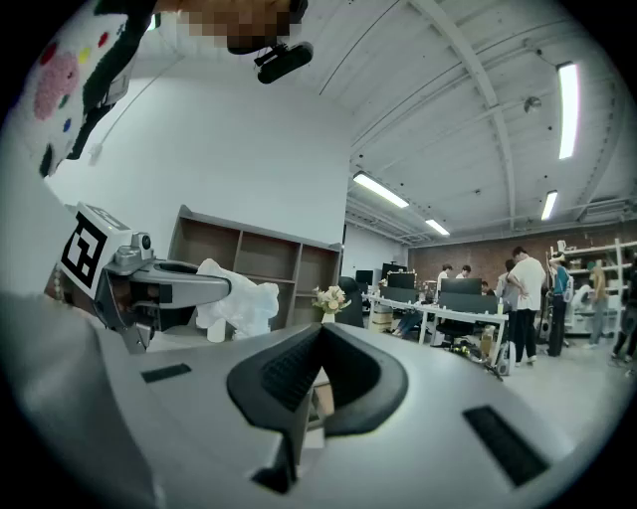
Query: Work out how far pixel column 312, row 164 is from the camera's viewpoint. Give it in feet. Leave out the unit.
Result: 3.3
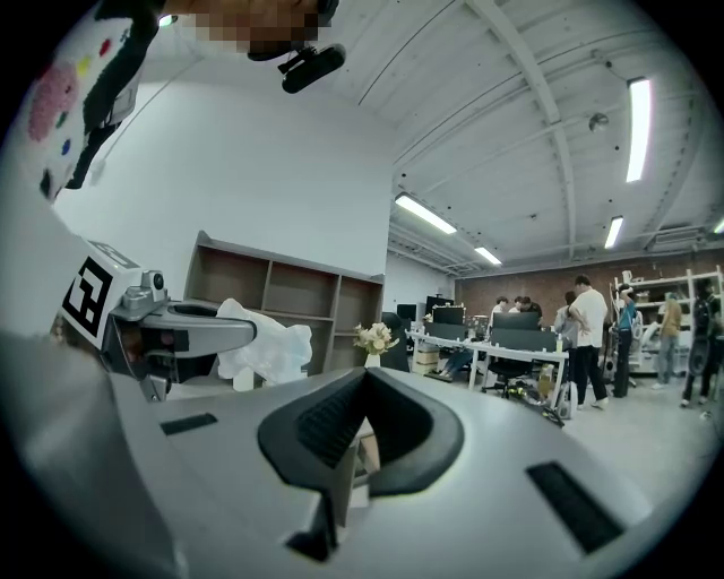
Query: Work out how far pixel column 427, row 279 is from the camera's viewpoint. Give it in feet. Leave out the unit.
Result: 16.9
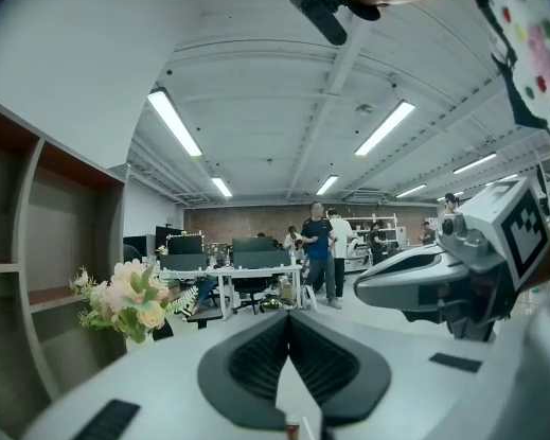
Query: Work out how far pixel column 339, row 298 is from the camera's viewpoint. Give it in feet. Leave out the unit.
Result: 9.0
